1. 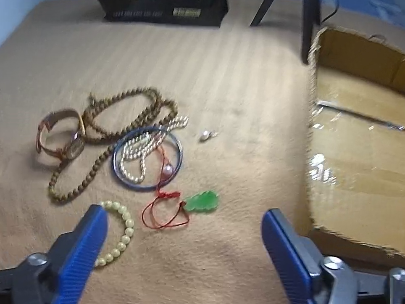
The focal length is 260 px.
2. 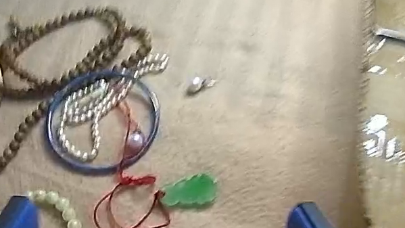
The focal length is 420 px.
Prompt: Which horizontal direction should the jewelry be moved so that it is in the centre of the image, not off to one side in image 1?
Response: Right

